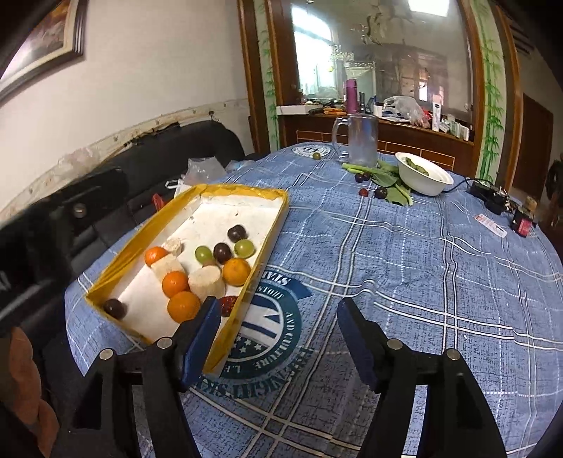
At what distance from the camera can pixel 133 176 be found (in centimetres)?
84.6

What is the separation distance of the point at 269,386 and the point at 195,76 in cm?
170.3

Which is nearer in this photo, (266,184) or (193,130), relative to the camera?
(266,184)

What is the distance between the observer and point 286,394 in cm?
14.4

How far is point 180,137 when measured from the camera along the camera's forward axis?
1.034m

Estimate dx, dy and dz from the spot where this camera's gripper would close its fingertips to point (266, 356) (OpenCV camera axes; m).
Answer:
(-0.011, 0.063, 0.044)

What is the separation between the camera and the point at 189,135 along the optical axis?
1073mm

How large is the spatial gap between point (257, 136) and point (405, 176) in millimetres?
1376

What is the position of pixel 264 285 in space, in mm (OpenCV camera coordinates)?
(-16, 48, 243)

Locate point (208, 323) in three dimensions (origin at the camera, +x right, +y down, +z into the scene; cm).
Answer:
(-3.1, 3.7, 9.0)

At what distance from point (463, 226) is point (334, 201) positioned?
261 mm

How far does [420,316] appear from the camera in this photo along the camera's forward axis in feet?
0.599

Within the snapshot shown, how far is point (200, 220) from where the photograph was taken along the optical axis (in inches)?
14.30

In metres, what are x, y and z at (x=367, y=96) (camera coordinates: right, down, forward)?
(0.519, -0.850, 0.960)

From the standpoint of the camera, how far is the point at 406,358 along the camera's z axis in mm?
63

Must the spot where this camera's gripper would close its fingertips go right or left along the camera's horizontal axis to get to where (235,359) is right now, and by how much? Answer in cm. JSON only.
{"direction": "left", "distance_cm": 3.9}

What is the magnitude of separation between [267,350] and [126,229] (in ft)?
3.077

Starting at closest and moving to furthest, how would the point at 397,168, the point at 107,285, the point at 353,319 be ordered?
the point at 353,319 → the point at 107,285 → the point at 397,168

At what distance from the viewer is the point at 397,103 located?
0.878 meters

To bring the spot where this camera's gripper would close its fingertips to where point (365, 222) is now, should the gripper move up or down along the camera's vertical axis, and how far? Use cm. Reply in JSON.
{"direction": "up", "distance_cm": 6.9}

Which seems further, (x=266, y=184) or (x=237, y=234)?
(x=266, y=184)

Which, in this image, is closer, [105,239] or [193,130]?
[105,239]

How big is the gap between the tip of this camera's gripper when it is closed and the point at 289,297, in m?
0.096

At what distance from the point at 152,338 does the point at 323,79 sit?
3.678 m

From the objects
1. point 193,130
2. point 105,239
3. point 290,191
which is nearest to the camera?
point 290,191

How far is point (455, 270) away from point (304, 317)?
22.0 cm

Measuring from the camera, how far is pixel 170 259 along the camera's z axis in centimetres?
24.4
